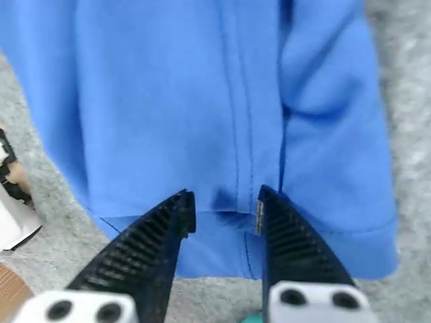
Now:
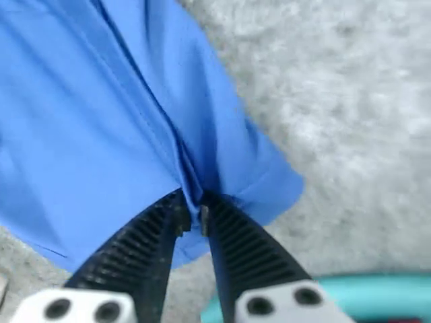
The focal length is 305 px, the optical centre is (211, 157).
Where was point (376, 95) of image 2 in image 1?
out of view
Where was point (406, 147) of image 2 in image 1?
out of view
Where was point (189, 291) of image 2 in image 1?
[224, 298]
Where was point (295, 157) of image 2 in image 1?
[415, 234]
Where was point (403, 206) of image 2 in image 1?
out of view
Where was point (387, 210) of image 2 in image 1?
out of view
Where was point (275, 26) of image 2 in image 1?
out of view
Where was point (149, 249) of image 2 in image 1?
on the gripper
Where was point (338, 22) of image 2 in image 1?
out of view
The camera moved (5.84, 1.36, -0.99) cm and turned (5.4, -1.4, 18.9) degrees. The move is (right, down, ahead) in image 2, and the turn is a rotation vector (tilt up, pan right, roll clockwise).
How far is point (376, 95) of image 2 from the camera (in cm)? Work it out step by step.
In image 1: out of view, so can't triangulate
Depth ≈ 11.4 cm
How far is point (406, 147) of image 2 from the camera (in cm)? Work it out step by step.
In image 1: out of view, so can't triangulate
Depth ≈ 12.2 cm
